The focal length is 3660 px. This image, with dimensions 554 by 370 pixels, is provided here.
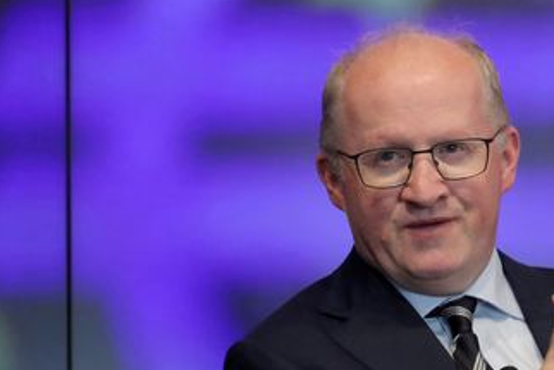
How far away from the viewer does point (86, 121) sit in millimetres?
7645

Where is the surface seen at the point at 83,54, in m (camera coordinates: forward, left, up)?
(7.67, 0.40, 0.27)

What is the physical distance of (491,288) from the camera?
612cm

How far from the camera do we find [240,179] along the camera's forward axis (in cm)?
768

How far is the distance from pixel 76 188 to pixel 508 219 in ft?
3.05

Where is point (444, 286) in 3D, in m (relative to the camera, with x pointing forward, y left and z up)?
(6.01, -0.28, -0.17)

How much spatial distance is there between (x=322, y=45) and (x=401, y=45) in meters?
1.72

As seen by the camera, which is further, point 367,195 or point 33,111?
point 33,111

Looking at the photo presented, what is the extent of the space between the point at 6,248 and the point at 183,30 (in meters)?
0.60

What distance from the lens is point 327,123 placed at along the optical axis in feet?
20.1

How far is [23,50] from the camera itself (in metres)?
7.67

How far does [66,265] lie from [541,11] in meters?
1.17

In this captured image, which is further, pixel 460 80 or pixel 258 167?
pixel 258 167

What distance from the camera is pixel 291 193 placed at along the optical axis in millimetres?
7711

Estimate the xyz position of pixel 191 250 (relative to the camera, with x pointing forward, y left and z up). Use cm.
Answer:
(763, 18, -14)

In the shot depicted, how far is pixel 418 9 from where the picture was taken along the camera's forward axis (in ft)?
25.6

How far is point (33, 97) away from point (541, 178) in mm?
1096

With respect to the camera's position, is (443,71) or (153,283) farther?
(153,283)

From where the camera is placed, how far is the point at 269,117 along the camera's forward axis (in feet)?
25.3

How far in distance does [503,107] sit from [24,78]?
1805mm

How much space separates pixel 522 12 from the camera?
25.7 feet
